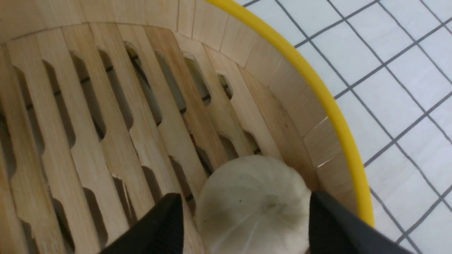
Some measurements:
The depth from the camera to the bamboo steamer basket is 7 inches.
